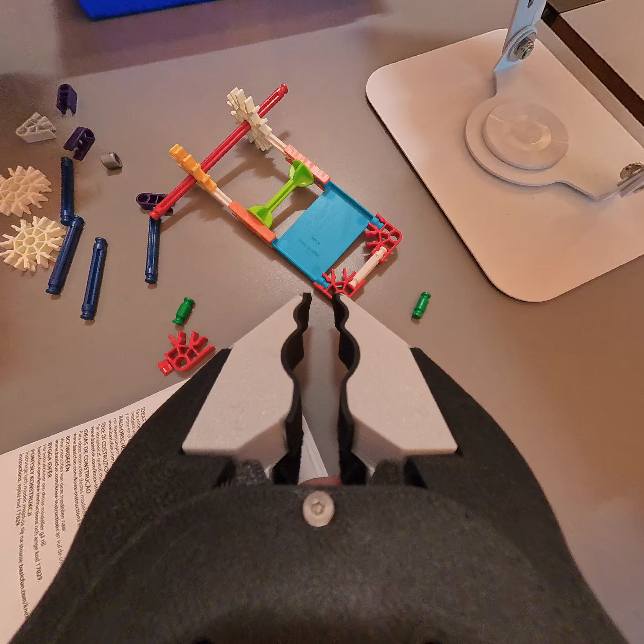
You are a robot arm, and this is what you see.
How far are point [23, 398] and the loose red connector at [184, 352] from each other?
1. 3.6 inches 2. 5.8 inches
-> 1.
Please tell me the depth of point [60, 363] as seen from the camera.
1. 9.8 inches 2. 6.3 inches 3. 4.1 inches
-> 2.
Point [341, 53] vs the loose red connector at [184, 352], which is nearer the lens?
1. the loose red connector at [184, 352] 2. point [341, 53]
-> 1.
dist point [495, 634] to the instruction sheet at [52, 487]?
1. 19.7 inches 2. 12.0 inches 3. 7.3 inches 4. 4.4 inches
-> 3.
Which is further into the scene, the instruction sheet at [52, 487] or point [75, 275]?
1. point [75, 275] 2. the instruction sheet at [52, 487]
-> 1.
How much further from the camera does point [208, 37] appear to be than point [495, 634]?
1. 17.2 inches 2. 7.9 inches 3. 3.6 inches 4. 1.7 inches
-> 2.
